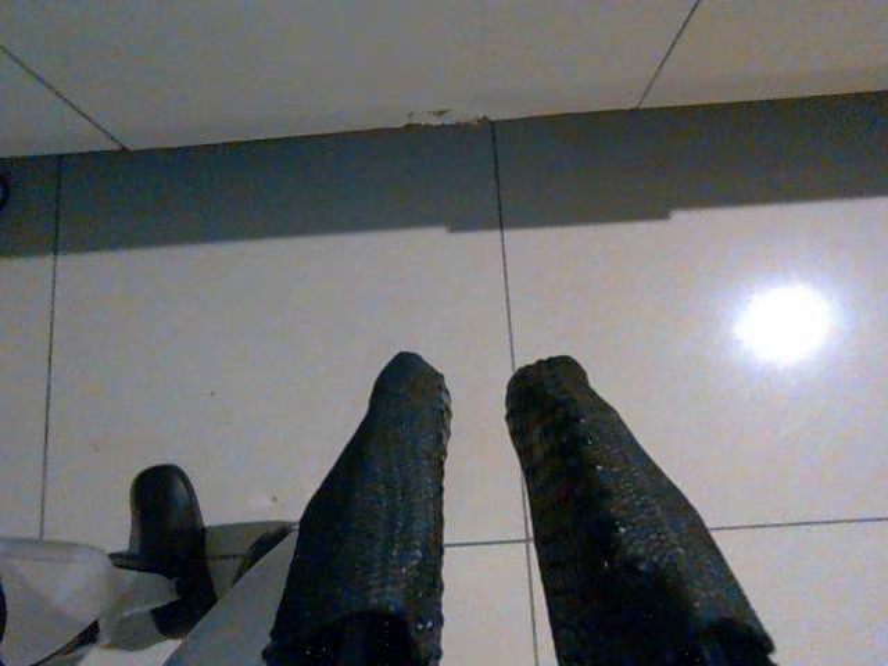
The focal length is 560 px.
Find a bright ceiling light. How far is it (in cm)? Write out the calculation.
Pixel: (784, 323)
Edges: (764, 361), (806, 288)
Span in the image = √((806 - 764)² + (361 - 288)²) = 84 px
Real span ≈ 10.6 cm
Depth = focal length · real span / span in the image = 560 · 10.6 / 84 = 70.7 cm
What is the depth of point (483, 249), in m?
0.683
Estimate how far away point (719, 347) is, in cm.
66.5
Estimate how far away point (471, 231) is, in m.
0.687
